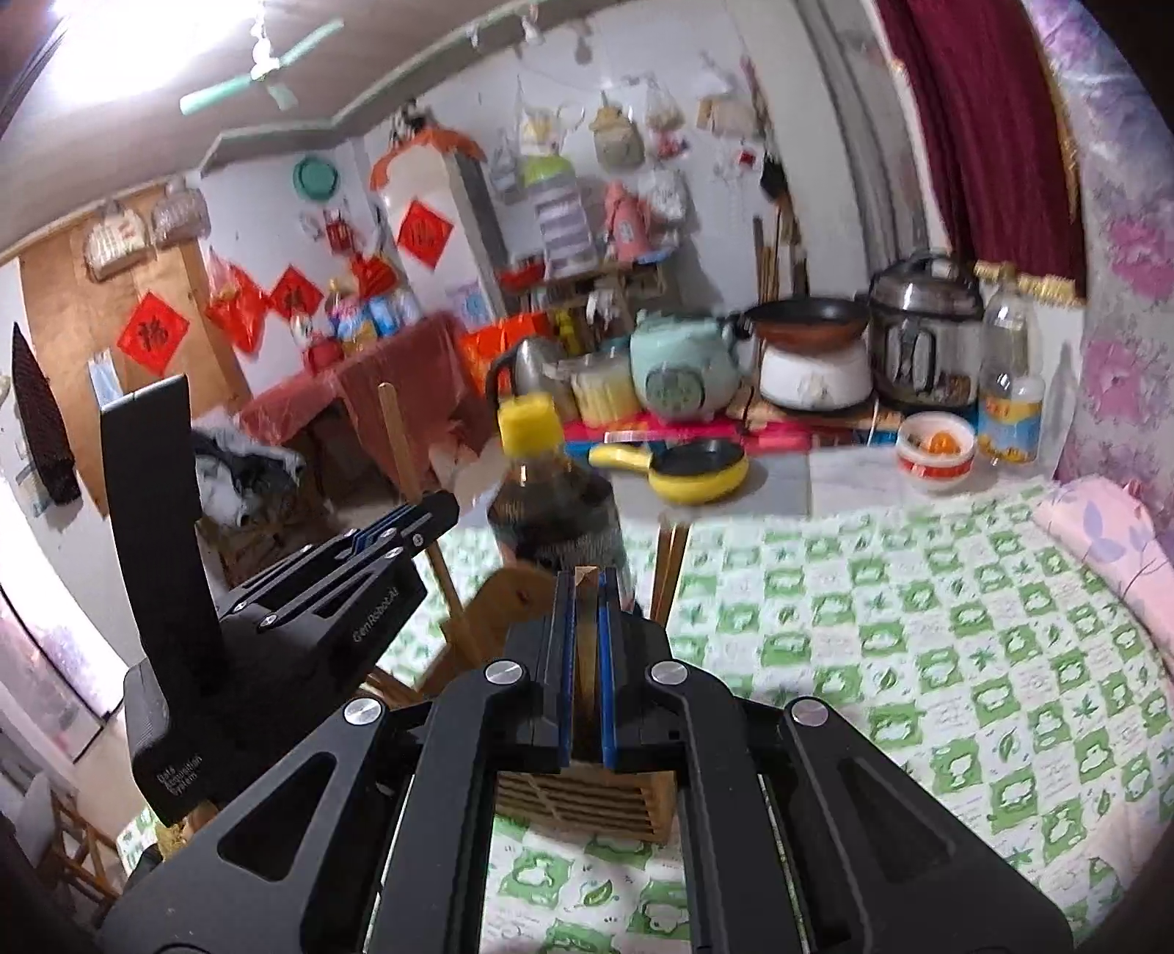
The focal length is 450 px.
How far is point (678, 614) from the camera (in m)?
0.43
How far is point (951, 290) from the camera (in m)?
0.56
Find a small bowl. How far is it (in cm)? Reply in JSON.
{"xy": [931, 472], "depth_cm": 45.0}
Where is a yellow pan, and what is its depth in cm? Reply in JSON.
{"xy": [698, 472], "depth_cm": 63.0}
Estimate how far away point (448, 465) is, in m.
2.11
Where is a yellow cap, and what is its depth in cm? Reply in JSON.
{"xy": [527, 422], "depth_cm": 23.6}
